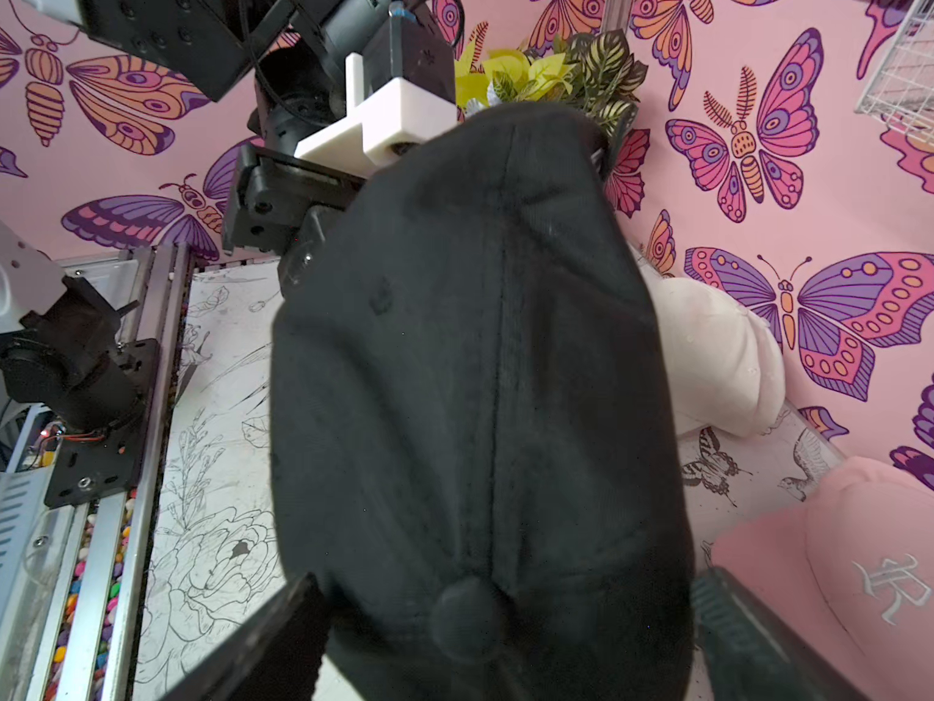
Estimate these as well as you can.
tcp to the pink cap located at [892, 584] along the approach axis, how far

0.147 metres from the fingertips.

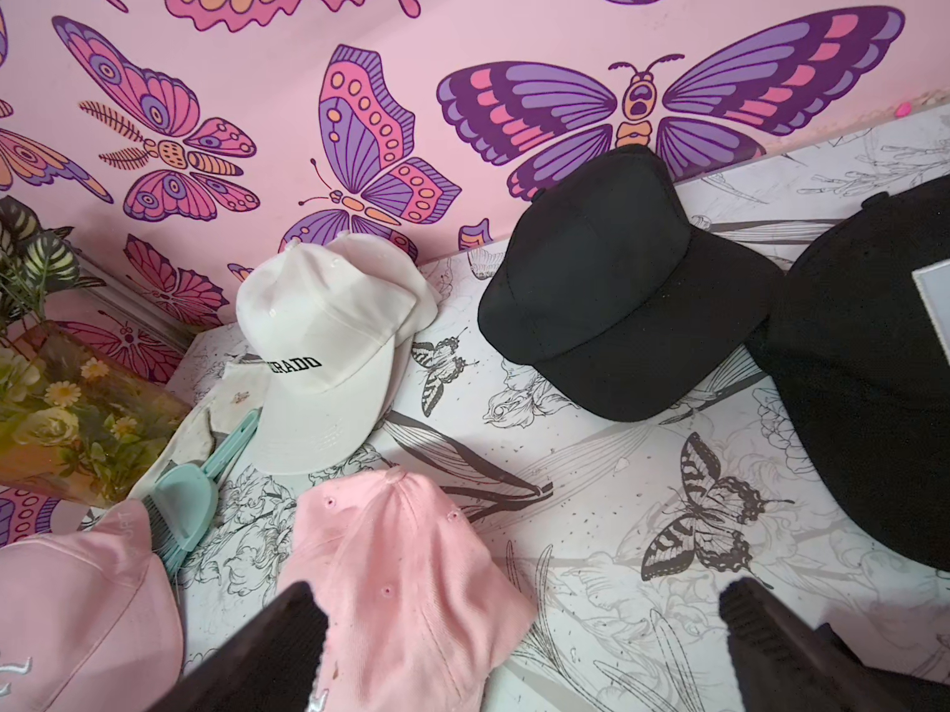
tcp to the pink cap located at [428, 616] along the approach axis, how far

0.085 metres from the fingertips.

